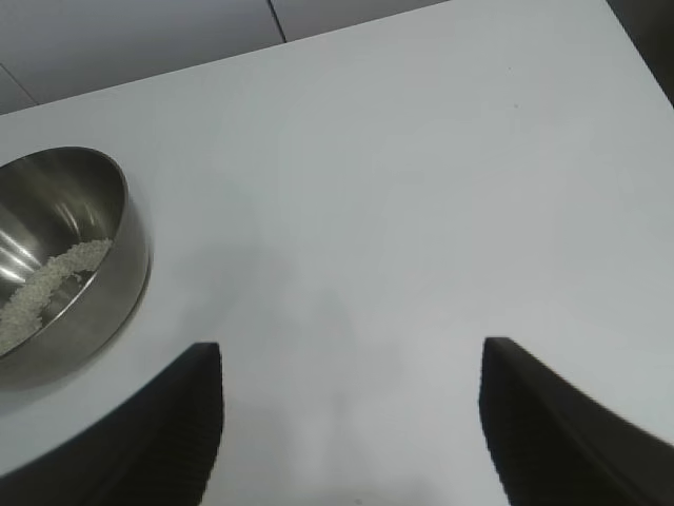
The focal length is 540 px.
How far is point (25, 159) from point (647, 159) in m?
0.499

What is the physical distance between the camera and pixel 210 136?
1.822 feet

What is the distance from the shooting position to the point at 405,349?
1.140ft

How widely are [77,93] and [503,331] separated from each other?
68.7cm

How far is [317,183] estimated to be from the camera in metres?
0.468

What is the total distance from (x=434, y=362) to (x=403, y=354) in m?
0.020

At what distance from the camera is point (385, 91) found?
1.737ft

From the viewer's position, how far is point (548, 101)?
1.514 feet

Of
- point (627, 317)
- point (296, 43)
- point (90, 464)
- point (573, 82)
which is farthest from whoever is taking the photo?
point (296, 43)

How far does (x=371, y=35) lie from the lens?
1.984ft

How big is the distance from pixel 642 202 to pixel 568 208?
0.155 feet

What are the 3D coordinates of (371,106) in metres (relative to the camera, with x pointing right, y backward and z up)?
(0.029, -0.519, 0.129)

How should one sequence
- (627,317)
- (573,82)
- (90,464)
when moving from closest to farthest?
1. (90,464)
2. (627,317)
3. (573,82)

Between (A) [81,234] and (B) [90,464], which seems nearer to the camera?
(B) [90,464]

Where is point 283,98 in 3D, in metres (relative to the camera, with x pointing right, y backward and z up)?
(-0.059, -0.566, 0.149)

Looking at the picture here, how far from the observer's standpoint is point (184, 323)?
16.03 inches

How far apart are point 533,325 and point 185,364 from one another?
0.276 metres

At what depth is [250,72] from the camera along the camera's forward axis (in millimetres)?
618

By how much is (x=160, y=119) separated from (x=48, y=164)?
15.2 centimetres

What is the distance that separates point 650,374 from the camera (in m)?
0.302

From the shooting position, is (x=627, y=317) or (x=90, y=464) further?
(x=627, y=317)

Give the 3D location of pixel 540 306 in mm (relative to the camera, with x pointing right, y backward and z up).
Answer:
(127, -344, -41)
